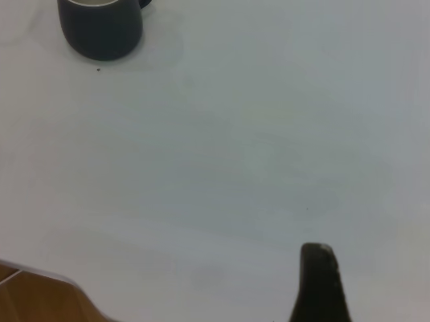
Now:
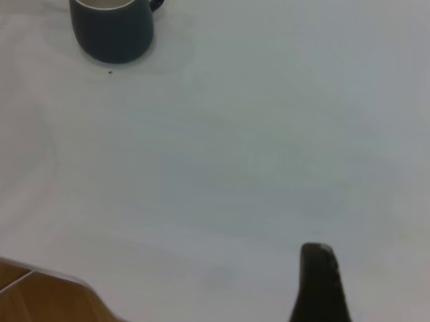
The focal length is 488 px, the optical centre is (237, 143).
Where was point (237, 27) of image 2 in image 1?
[227, 24]
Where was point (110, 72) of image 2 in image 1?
[98, 69]
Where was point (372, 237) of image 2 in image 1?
[362, 234]
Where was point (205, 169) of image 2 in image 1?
[195, 166]
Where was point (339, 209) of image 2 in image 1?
[329, 206]
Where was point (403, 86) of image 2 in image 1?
[393, 84]
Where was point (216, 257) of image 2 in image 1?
[206, 255]
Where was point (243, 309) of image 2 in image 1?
[234, 307]
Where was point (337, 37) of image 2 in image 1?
[327, 35]
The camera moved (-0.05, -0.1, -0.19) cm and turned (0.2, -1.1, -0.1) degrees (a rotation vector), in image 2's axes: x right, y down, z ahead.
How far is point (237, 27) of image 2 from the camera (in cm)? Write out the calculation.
In image 1: (227, 24)
Lens distortion: small
With the camera's turn undone = (227, 24) rotated by (-0.2, 1.1, 0.1) degrees = (237, 26)
Shift in y = 26 - 27 = -1 px, too small to triangulate
Estimated depth ≈ 64.1 cm
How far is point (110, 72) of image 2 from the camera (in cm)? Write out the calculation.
In image 1: (98, 69)
Lens distortion: small
With the camera's turn undone = (98, 69) rotated by (-0.2, 1.1, 0.1) degrees = (108, 71)
Shift in x = 108 - 110 = -2 px, too small to triangulate
Estimated depth ≈ 59.2 cm
